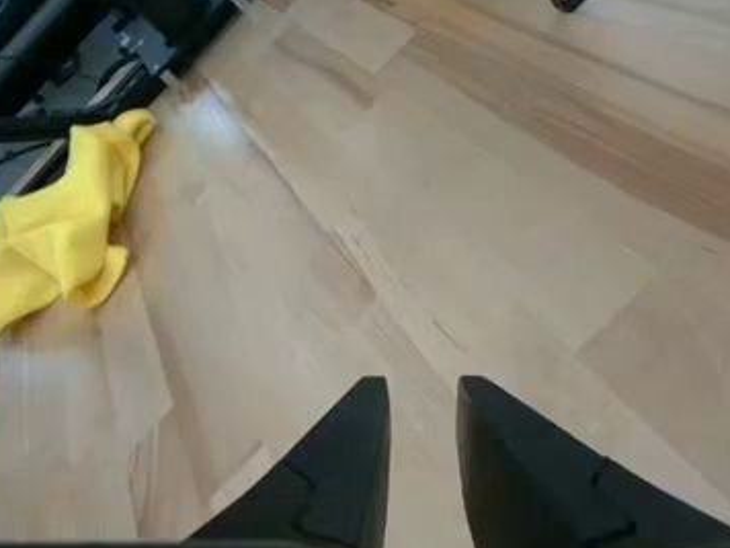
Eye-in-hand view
Query: Which is farther from the spot the photo was taken from, the surface at (212, 300) or the surface at (398, 319)?
Options: the surface at (212, 300) | the surface at (398, 319)
Result: the surface at (212, 300)
Query: Which is farther from the spot the photo was taken from, the surface at (431, 185) or the surface at (665, 241)?
Options: the surface at (665, 241) | the surface at (431, 185)
Result: the surface at (431, 185)
Query: Which is farther from the spot the photo was taken from, the surface at (474, 107) or the surface at (181, 99)?
Options: the surface at (181, 99) | the surface at (474, 107)
Result: the surface at (181, 99)
Query: What depth does the camera see the surface at (515, 152) at?
Options: 0.220 m | 0.342 m
Result: 0.342 m
